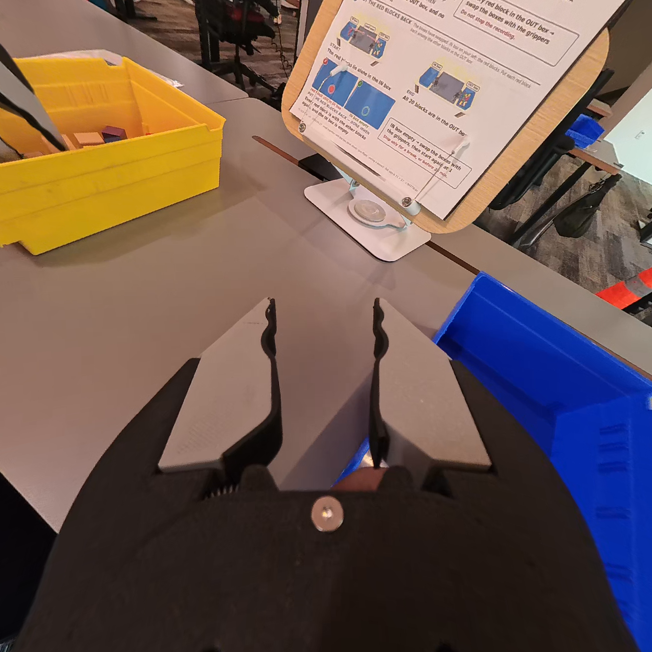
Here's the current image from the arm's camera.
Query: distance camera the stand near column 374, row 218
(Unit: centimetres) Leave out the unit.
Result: 50.6
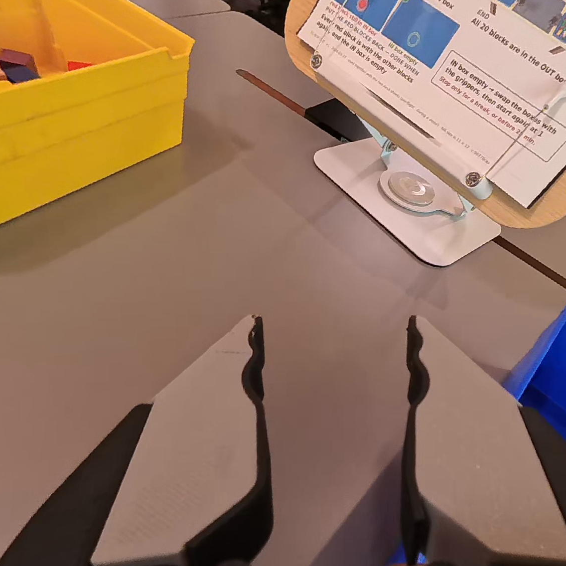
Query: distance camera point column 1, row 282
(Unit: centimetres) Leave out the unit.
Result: 33.8
